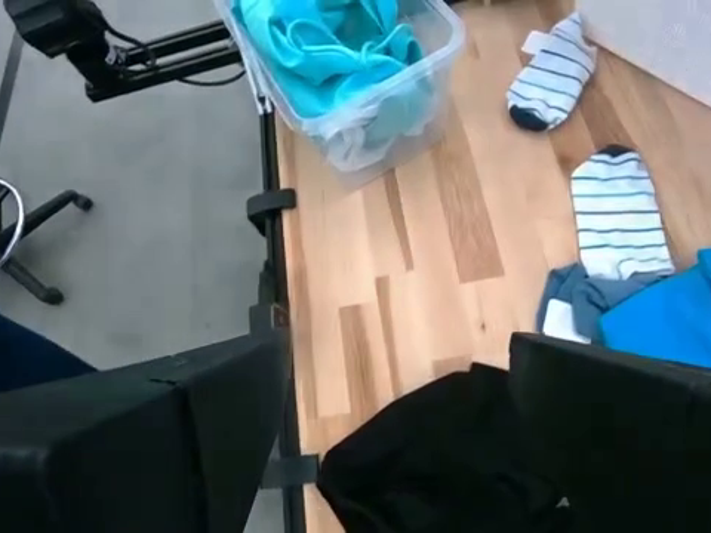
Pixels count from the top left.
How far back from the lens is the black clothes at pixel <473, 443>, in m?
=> 0.391m
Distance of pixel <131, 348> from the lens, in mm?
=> 1533mm
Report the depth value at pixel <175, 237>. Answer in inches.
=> 65.8in
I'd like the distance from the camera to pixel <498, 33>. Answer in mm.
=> 626mm
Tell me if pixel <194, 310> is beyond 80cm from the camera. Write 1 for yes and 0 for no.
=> 1
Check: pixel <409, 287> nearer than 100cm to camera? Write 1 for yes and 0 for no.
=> 1
